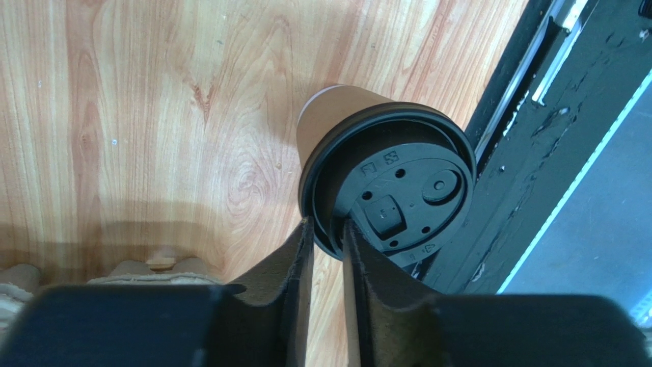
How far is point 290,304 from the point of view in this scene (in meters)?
0.06

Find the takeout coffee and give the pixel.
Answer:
(337, 114)

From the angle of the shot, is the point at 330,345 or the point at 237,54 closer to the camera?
the point at 237,54

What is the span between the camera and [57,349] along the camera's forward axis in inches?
1.16

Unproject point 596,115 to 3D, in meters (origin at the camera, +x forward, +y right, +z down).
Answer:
(0.301, 0.245, -0.065)

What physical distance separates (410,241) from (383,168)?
1.75 inches

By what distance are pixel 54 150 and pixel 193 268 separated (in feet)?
0.38

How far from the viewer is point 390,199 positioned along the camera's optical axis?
0.474 feet

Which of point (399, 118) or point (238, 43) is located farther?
point (238, 43)

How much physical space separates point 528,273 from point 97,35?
1.558 feet

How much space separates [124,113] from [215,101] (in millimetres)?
54

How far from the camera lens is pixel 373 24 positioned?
0.21 meters

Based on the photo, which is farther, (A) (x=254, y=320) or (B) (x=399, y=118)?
(B) (x=399, y=118)

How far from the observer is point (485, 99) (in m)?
0.27

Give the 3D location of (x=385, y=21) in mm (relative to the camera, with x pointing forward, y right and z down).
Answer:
(213, 35, -107)

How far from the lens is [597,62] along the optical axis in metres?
0.27

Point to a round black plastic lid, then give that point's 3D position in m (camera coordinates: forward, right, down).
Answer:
(402, 191), at (0.142, 0.031, 0.002)

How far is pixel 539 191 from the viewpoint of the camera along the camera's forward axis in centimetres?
33.2

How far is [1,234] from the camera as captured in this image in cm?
21.3
